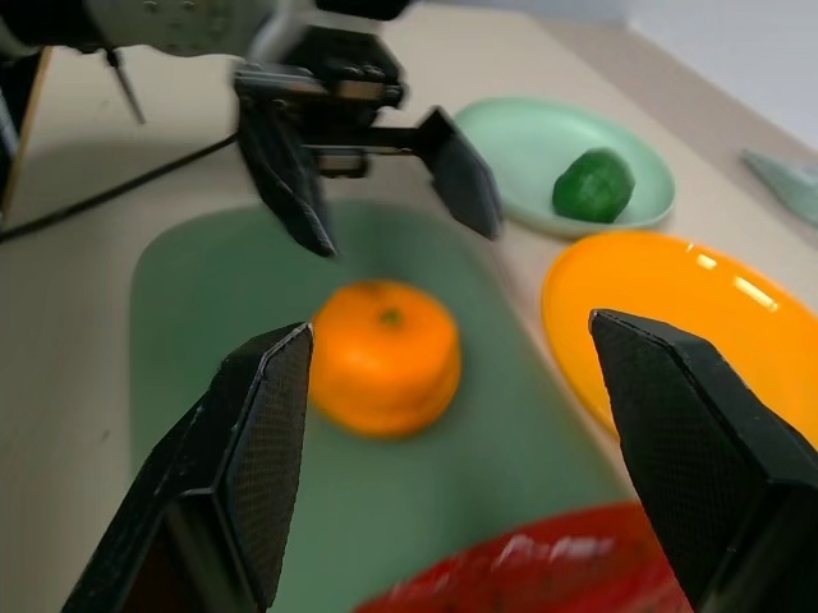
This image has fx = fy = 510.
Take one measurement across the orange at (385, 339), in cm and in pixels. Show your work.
Physical size ≈ 6.8 cm
Edges: (385, 281), (385, 437)
Size in pixels = 437 - 281 = 156 px
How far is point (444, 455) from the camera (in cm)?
23.6
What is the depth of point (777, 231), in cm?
43.3
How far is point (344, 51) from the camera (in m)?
0.20
